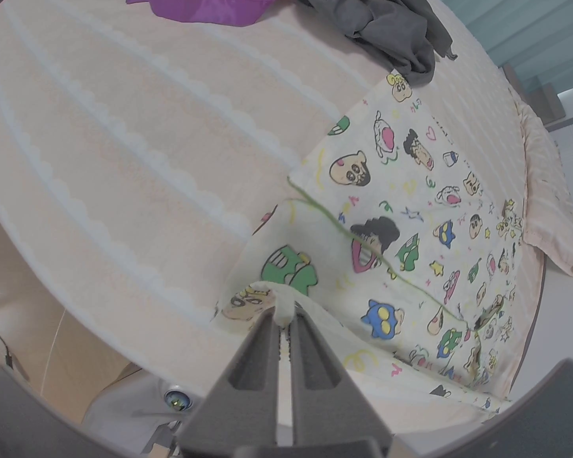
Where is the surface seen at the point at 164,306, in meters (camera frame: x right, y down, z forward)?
(-0.098, 0.065, 0.147)

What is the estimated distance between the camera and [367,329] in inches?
7.44

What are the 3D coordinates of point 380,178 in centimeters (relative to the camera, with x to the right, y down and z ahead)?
(10.3, -5.4, 20.8)

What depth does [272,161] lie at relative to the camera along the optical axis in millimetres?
177

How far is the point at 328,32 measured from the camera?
0.662 feet

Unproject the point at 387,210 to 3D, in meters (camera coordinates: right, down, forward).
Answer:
(0.107, -0.018, 0.203)

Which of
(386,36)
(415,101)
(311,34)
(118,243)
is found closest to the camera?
(118,243)

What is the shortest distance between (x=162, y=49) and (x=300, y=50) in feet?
0.520

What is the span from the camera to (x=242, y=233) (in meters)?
0.168

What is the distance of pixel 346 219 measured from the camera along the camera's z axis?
18.7 centimetres

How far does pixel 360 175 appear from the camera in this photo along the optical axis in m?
0.200

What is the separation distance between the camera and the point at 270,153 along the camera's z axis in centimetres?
17.6

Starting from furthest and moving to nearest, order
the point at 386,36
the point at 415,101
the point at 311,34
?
the point at 415,101 → the point at 311,34 → the point at 386,36

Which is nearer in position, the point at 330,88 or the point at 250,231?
the point at 250,231

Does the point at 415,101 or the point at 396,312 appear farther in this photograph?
the point at 415,101

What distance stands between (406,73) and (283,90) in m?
0.187

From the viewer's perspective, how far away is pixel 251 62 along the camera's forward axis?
17.2 centimetres

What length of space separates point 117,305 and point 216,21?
1.018 ft

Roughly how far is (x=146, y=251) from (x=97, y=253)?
0.045 meters

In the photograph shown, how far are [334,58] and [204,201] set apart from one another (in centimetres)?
23.6

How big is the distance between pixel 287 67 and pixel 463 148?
32.6cm

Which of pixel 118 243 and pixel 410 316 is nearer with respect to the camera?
pixel 118 243

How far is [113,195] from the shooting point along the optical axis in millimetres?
135
